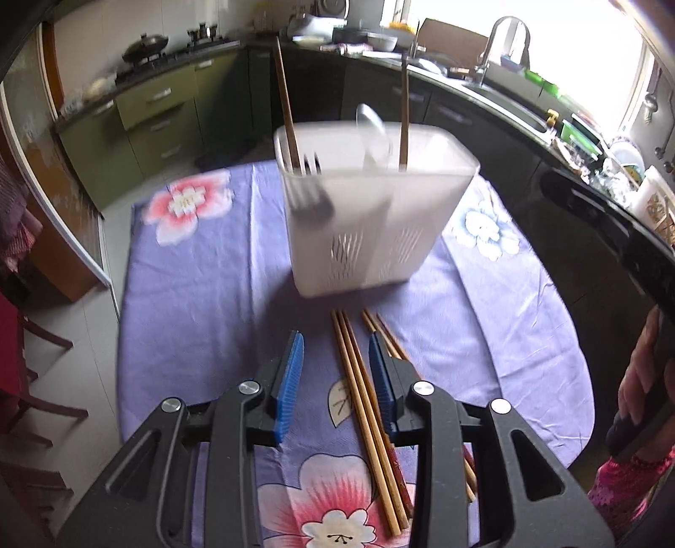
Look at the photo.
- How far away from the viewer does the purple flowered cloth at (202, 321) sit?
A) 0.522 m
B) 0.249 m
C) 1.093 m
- B) 0.249 m
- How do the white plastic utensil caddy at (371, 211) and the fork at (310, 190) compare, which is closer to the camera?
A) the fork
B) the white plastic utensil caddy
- A) the fork
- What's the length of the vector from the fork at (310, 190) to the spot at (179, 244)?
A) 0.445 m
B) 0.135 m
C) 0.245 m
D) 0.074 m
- C) 0.245 m
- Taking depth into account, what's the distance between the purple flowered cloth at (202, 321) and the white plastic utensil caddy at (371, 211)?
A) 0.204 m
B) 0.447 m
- A) 0.204 m
